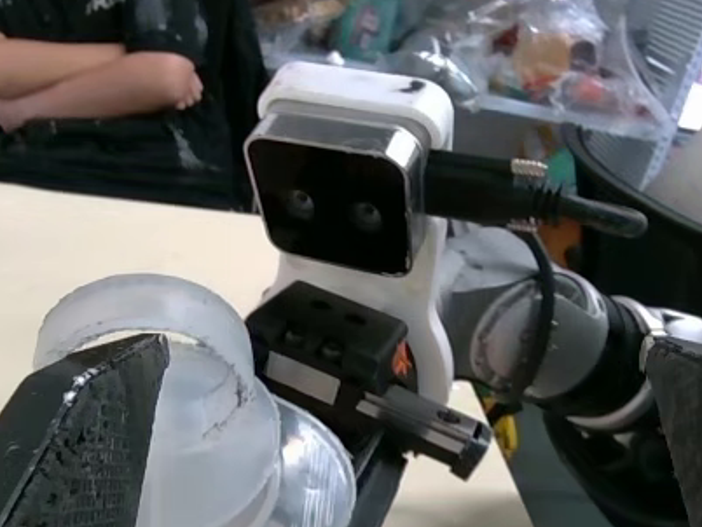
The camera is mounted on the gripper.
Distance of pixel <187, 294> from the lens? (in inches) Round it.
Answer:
Maybe 5 in.
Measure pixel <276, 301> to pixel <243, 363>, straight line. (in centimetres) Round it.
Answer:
Around 8 cm, point to point.
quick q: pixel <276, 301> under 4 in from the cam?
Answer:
No
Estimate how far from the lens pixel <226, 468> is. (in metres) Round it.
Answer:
About 0.11 m from the camera.
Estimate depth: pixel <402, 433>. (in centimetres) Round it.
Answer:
Maybe 17 cm.
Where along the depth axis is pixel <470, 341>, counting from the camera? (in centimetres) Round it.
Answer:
It's roughly 27 cm from the lens.
